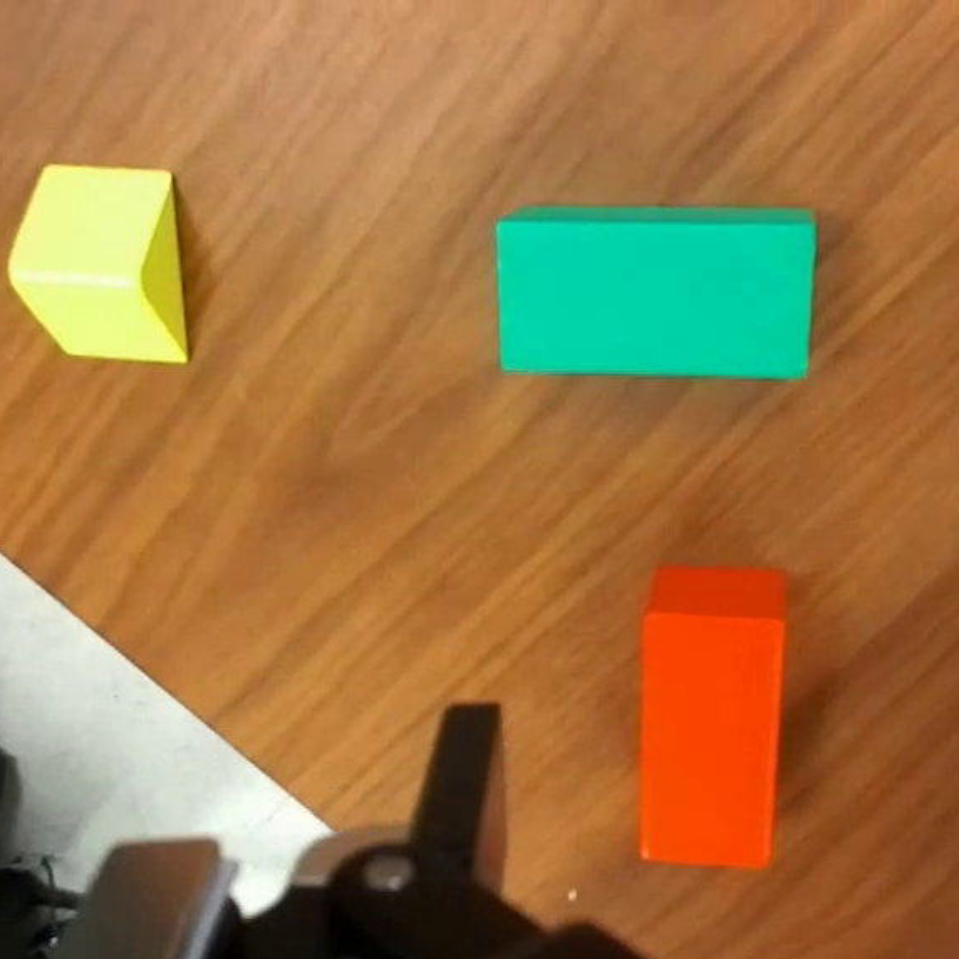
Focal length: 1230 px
the red block at pixel (710, 731) estimated length (centimetres) = 7
the green block at pixel (654, 294) overall length (centimetres) = 6
the red block at pixel (710, 731) width (real) (centimetres) = 3
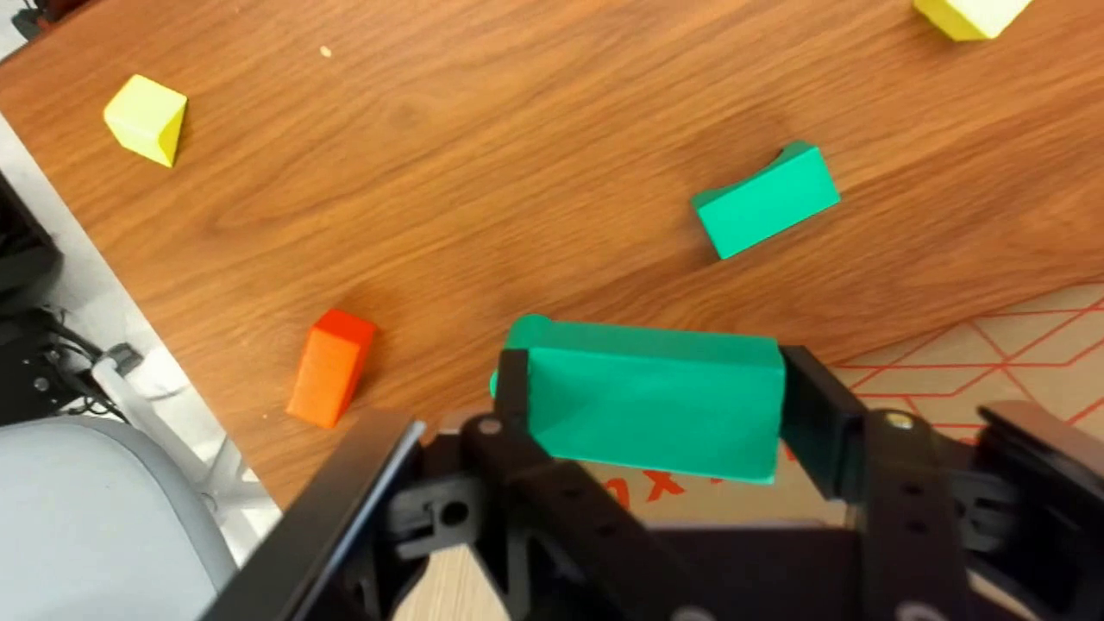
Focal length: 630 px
the green arch block at pixel (769, 203) estimated length (centimetres) = 7
the green arch block at pixel (769, 203) width (real) (centimetres) = 3
